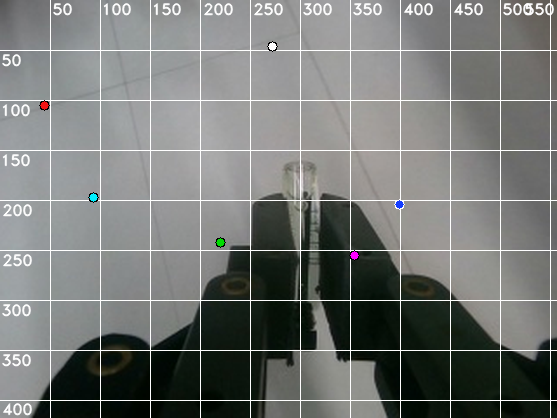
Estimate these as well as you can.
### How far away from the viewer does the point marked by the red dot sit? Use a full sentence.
The distance between the lens and the point marked by the red dot is 18.1cm.

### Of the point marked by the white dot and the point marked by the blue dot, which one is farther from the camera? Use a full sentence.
Of the pair the point marked by the blue dot and the point marked by the white dot, the one farther out is the point marked by the white dot.

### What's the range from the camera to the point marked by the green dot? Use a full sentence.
The camera is separated from the point marked by the green dot by 15.7cm.

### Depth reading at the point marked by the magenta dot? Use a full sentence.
From the lens, the point marked by the magenta dot is about 7.4cm away.

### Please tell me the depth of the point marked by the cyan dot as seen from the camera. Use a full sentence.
As far as I can tell, the point marked by the cyan dot is 16.4cm from the camera.

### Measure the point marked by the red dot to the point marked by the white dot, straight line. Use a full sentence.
Measured in 3D, the distance from the point marked by the red dot to the point marked by the white dot is 11.7cm.

